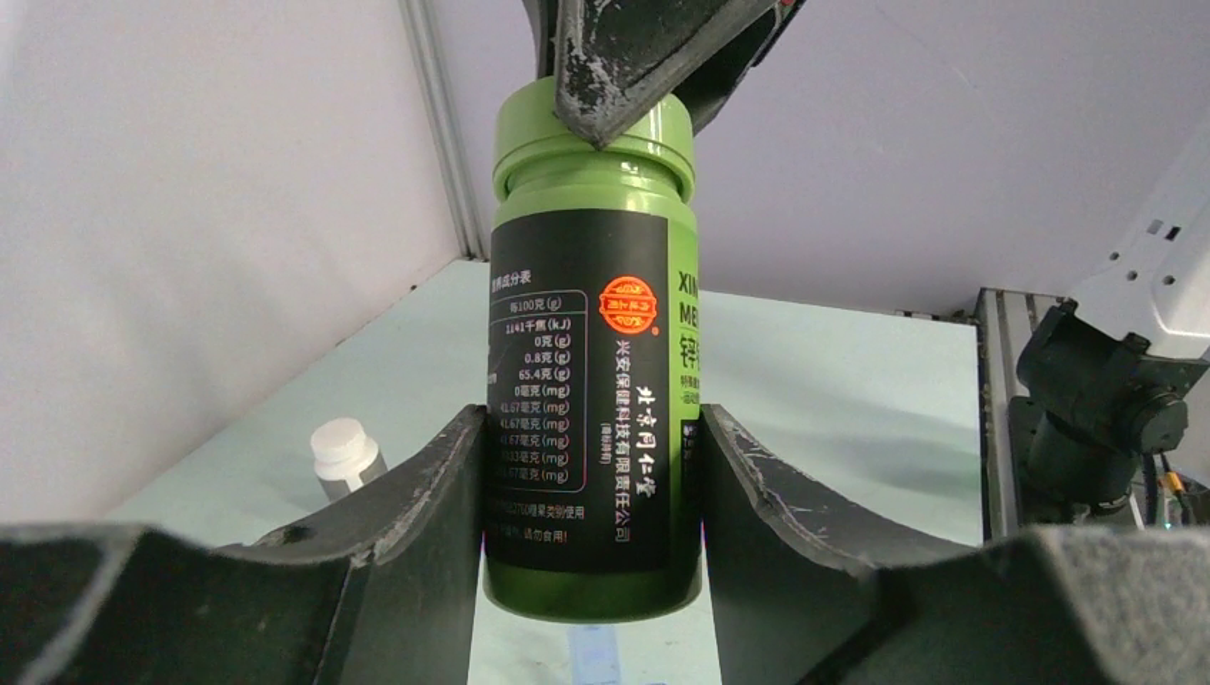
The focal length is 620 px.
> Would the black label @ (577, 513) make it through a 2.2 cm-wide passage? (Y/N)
N.
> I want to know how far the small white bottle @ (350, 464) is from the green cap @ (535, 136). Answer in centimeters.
41.3 cm.
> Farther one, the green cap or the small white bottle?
The small white bottle.
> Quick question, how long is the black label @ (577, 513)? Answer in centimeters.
7.2 cm.
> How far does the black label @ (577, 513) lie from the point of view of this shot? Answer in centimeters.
12.0 cm.
